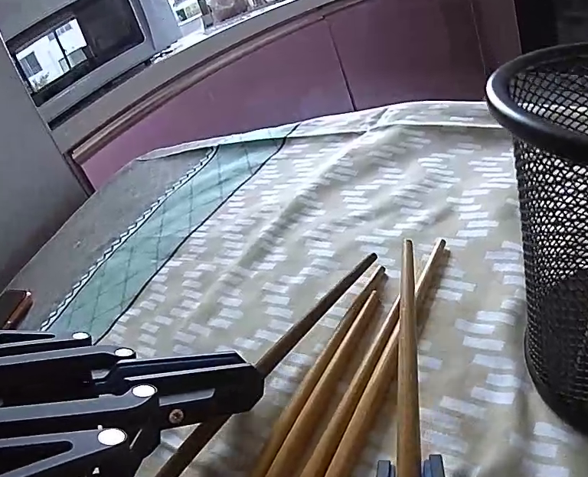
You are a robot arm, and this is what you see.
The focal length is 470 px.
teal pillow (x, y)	not in frame
distance camera to the light chopstick at pixel (407, 366) (millimetres)	145
which nearer the point at (511, 215) or the point at (454, 19)	point at (511, 215)
closest to lens, the point at (122, 196) or the point at (275, 306)	point at (275, 306)
